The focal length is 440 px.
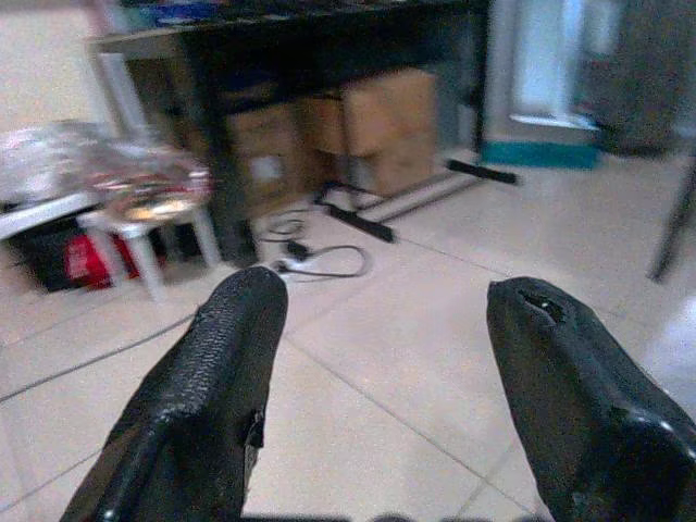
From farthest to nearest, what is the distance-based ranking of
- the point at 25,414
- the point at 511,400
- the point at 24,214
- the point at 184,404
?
the point at 24,214 > the point at 25,414 > the point at 511,400 > the point at 184,404

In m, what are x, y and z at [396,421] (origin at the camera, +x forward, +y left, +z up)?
(0.858, -0.081, -0.311)

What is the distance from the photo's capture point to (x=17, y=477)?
0.839m

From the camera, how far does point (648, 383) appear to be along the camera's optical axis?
63 mm

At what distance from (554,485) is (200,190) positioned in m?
1.249

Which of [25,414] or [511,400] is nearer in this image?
[511,400]

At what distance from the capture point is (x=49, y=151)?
129.2 cm

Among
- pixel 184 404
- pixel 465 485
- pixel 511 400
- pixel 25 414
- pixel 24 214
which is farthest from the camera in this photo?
pixel 24 214

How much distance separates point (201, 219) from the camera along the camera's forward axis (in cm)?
129.6

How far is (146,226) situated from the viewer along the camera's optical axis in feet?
3.780

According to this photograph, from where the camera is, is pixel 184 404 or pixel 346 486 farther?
pixel 346 486

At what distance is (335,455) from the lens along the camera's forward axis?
812mm

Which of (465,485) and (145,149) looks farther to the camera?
(145,149)

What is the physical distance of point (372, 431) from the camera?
845 millimetres

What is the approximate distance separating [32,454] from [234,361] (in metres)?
1.086

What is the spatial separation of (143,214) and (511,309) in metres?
1.201

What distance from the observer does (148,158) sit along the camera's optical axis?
1090 mm

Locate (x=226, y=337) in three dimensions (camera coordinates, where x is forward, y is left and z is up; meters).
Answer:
(0.069, 0.020, -0.012)

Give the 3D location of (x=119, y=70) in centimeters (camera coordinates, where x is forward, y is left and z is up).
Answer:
(129.4, 68.9, 55.7)

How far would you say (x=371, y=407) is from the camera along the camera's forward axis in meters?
0.888

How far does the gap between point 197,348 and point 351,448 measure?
2.712 feet

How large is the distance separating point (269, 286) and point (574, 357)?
2.24 inches

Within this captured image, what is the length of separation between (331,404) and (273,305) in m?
0.862
